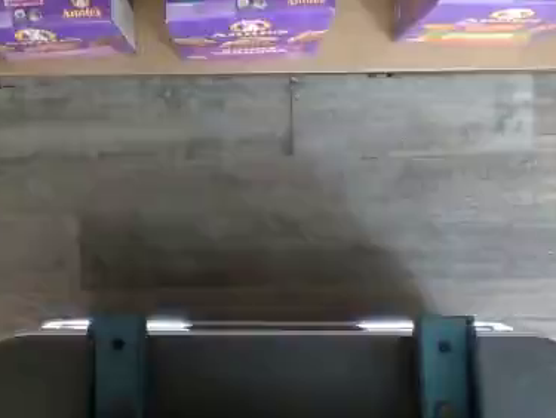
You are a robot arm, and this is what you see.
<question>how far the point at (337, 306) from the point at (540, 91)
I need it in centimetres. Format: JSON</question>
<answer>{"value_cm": 32.6}</answer>
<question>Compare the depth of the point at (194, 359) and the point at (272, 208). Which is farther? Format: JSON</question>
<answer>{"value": "point at (272, 208)"}</answer>
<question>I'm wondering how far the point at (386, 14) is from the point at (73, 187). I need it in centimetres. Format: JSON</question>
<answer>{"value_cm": 38.8}</answer>
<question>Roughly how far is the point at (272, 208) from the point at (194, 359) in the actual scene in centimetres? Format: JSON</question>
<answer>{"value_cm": 35.6}</answer>
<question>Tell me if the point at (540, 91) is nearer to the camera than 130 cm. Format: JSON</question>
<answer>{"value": true}</answer>
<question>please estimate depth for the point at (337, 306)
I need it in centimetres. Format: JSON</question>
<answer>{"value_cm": 100.5}</answer>
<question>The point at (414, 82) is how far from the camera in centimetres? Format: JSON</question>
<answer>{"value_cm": 100.5}</answer>
